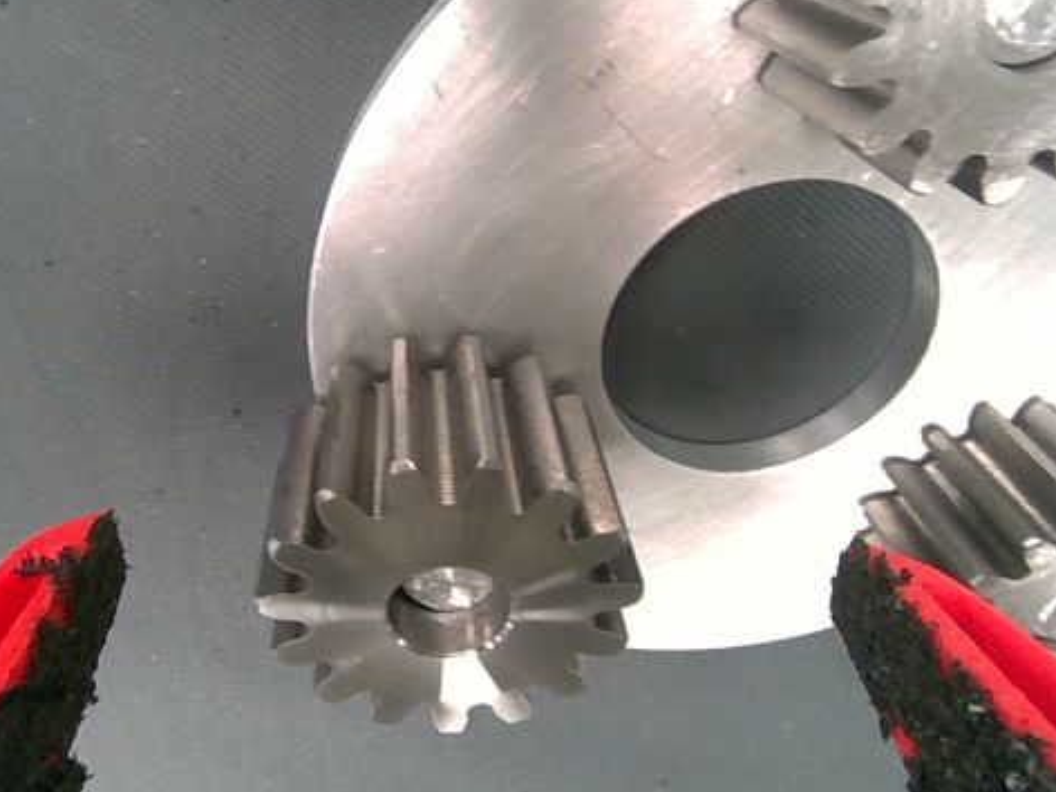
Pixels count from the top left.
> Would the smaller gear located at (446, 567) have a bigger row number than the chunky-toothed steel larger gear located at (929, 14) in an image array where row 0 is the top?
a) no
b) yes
b
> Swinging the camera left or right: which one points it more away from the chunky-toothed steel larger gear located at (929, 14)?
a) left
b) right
a
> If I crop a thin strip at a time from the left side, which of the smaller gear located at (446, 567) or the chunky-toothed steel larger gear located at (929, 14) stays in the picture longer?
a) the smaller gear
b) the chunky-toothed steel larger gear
b
